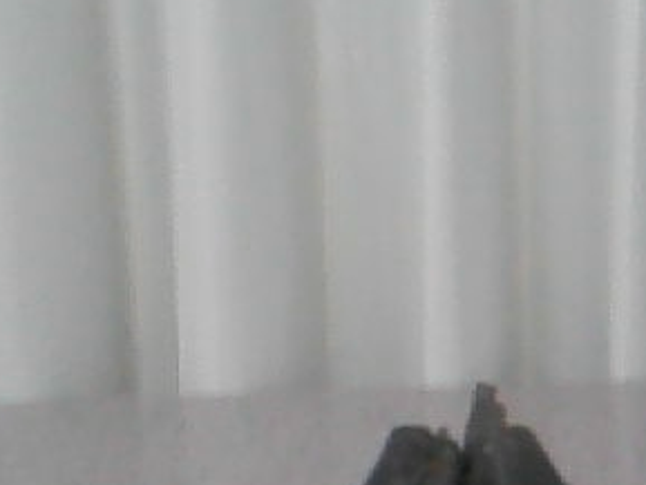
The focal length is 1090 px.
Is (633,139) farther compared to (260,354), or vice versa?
(260,354)

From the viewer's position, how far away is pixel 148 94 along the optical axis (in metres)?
0.776

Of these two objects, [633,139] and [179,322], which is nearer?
[633,139]

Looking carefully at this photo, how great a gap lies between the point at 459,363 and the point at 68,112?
318mm

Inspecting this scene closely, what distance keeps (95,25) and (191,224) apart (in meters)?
0.150

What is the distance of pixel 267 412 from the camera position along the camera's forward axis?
74.1 cm

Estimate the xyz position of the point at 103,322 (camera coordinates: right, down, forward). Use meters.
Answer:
(-0.153, 0.057, 0.804)

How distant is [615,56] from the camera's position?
72.9 centimetres

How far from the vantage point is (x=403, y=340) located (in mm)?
779

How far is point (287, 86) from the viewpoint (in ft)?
2.495

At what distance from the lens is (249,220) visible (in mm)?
767

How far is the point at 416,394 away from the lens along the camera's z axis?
2.483 ft

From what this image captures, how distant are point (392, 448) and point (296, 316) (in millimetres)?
669

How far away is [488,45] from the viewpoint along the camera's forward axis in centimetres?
74.1

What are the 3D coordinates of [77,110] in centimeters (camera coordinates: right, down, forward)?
(-16.5, -9.0, 78.0)

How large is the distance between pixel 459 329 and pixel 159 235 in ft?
0.720

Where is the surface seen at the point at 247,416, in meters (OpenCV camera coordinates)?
(-0.050, 0.116, 0.739)

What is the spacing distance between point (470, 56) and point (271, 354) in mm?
250

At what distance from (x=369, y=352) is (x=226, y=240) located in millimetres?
128

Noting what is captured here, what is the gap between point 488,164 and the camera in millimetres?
751
